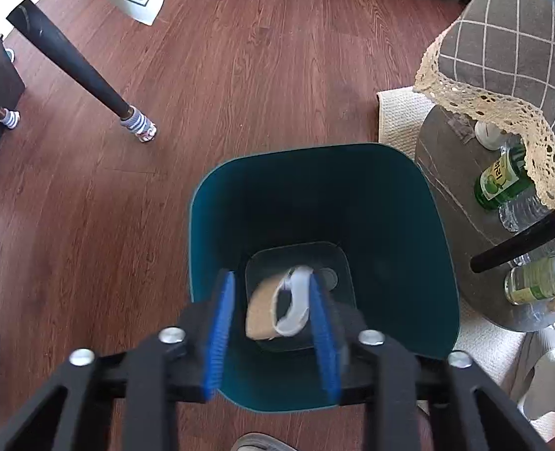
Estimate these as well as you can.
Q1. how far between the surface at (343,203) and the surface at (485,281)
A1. 26.6 cm

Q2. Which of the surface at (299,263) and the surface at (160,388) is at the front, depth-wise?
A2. the surface at (160,388)

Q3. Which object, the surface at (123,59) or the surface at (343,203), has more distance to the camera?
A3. the surface at (123,59)

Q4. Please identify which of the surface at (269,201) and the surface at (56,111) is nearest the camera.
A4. the surface at (269,201)

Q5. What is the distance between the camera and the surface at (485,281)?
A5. 38.8 cm

